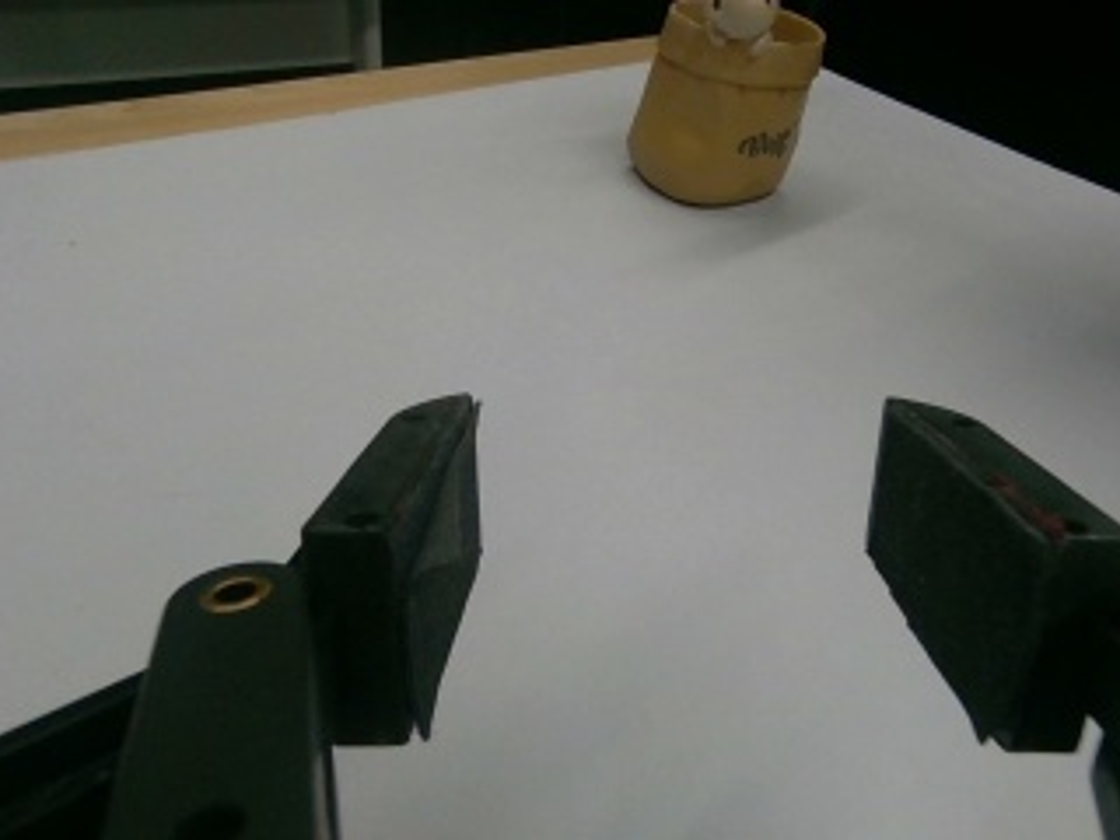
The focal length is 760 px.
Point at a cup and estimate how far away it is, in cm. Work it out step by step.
Pixel: (722, 110)
Edge pixels: (650, 76), (800, 124)
Span in the image = sqrt((800 - 650)^2 + (124 - 76)^2) = 157 px
True span: about 7.5 cm
Distance from the camera = focal length * true span / span in the image = 760 * 7.5 / 157 = 36.3 cm
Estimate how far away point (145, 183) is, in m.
0.314
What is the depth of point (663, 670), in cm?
18.3
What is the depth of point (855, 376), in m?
0.288
